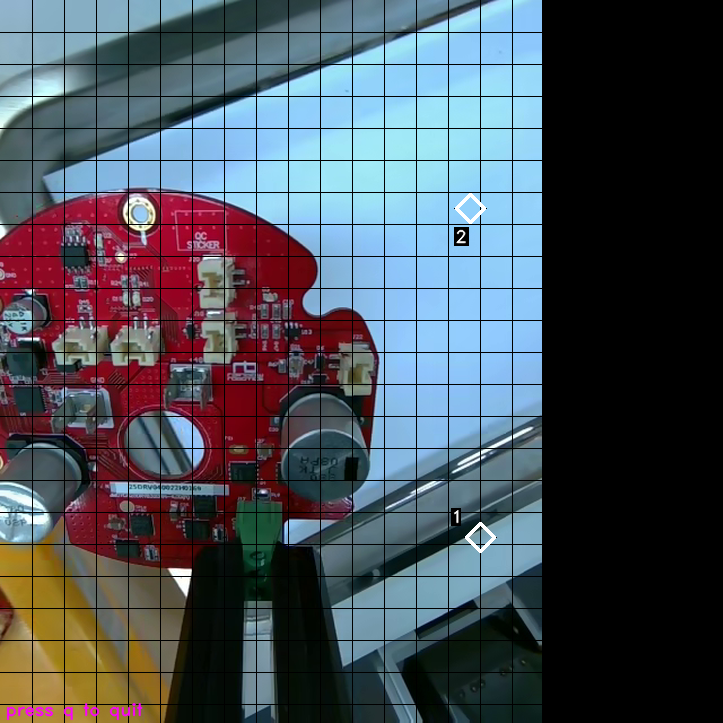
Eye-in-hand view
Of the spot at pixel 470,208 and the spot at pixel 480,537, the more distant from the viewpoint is the spot at pixel 480,537.
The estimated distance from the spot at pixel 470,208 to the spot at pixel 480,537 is 19.8 centimeters.
